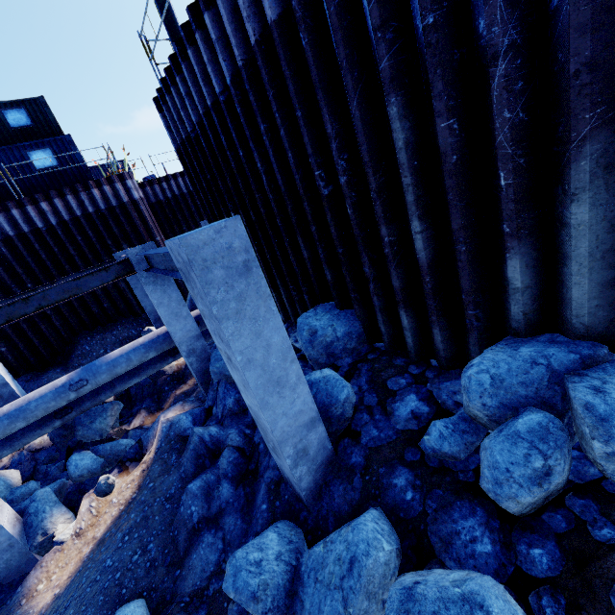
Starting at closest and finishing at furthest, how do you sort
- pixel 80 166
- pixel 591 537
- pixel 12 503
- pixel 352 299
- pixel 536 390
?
pixel 591 537
pixel 536 390
pixel 352 299
pixel 12 503
pixel 80 166

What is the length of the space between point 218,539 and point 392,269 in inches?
181

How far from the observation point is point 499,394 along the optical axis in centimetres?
288

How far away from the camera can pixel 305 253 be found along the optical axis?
5.73 m

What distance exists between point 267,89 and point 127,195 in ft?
43.5

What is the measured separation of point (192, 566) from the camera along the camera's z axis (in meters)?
4.29

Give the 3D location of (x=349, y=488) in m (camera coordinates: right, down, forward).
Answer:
(0.50, 2.18, 3.71)

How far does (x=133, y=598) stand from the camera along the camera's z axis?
430 centimetres

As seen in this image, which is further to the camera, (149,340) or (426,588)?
(149,340)

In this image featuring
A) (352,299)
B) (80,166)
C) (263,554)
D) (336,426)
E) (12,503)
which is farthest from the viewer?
(80,166)

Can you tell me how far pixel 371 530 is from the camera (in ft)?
9.41

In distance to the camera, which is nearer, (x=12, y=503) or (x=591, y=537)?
(x=591, y=537)

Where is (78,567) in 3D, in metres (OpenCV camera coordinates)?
(-4.05, 4.60, 5.44)

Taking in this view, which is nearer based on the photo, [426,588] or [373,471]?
[426,588]

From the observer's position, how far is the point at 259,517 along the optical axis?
4.14 metres

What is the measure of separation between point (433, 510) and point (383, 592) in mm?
828

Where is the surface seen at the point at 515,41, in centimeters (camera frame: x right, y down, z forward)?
(154, -197, 228)

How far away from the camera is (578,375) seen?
2.63m

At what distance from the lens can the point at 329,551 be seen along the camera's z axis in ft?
9.84

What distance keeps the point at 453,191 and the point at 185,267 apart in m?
2.72

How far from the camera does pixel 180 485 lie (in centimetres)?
550

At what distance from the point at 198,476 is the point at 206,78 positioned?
7177mm

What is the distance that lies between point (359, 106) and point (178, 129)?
6157 mm
